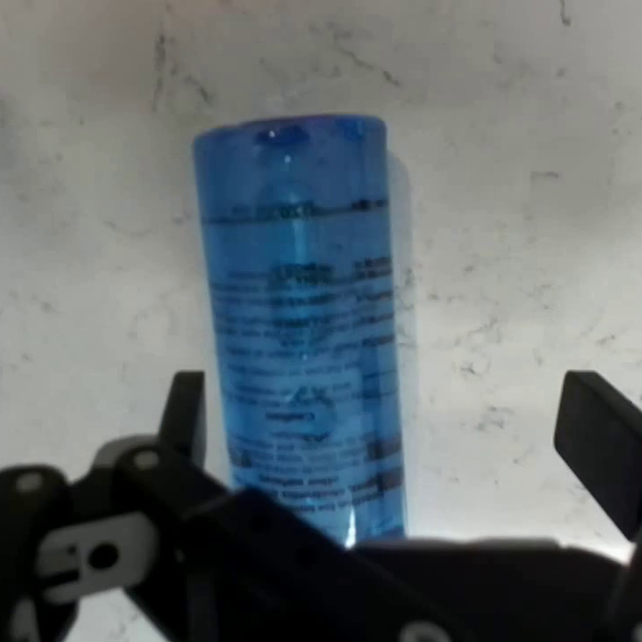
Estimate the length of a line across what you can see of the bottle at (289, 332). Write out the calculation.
Physical span ≈ 4.3 cm
Edges: (215, 337), (394, 327)
Apparent span = √((394 − 215)² + (337 − 327)²) = 179 px
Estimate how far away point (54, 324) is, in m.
0.202
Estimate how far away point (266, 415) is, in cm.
15.1
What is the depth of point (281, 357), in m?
0.147
